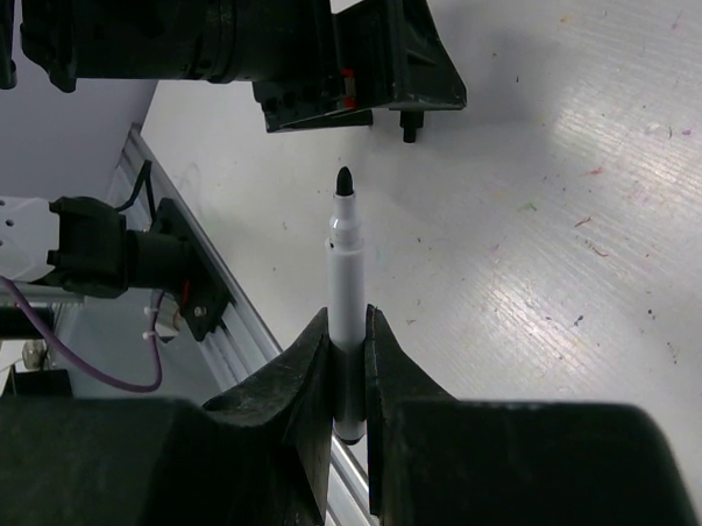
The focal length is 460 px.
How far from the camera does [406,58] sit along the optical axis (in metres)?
0.222

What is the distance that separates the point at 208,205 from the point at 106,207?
0.106m

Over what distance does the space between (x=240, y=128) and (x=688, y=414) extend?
0.448 meters

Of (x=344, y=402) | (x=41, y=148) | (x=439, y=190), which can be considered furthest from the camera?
(x=41, y=148)

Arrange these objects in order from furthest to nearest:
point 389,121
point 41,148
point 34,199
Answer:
point 41,148 > point 34,199 > point 389,121

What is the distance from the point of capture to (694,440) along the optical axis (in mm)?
196

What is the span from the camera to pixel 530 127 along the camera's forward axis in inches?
10.37

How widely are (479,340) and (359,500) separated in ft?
0.500

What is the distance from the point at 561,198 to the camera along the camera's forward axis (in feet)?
0.810

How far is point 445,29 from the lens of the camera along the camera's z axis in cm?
31.3

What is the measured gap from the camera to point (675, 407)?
202 mm

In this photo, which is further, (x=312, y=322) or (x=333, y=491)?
(x=333, y=491)

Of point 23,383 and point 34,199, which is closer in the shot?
point 34,199

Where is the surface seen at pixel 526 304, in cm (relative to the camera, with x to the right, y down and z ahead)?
(10.0, 2.3, 25.6)

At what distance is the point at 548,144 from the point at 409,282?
0.406 feet

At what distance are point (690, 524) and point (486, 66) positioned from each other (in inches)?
11.91

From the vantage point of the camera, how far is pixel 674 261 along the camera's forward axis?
20.7cm

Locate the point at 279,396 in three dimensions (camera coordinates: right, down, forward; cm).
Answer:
(-1.2, 2.3, 8.1)

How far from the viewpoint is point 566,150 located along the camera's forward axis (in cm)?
24.7

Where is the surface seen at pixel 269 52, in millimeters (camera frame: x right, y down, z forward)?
(-40, -104, 227)

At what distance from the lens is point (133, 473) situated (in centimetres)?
3.2

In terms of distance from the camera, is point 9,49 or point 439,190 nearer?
point 9,49

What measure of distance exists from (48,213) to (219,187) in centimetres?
16.2
